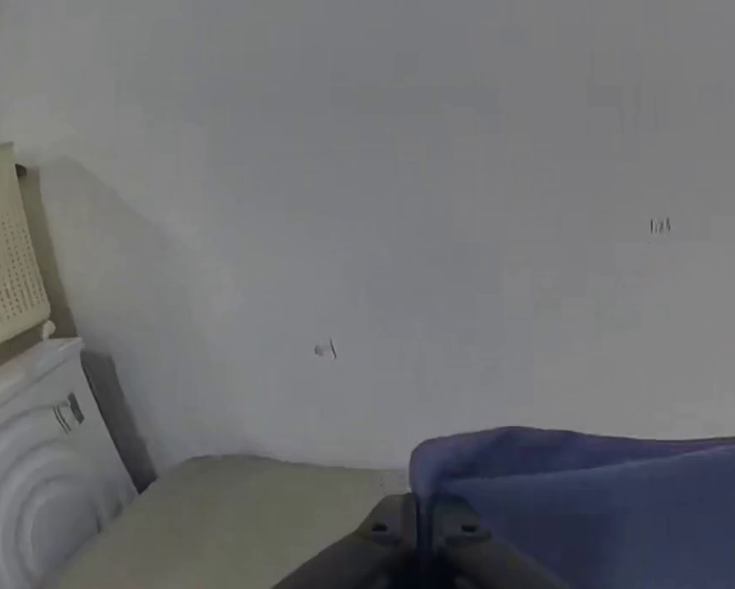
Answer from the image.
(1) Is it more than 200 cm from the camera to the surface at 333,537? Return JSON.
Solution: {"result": false}
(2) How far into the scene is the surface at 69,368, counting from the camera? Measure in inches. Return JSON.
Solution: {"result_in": 39}
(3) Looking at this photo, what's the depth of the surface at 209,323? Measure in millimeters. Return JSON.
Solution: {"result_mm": 1032}
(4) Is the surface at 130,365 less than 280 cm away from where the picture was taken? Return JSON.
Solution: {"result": true}
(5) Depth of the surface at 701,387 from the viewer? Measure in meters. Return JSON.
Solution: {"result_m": 0.76}
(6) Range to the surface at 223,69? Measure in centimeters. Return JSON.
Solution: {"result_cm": 84}
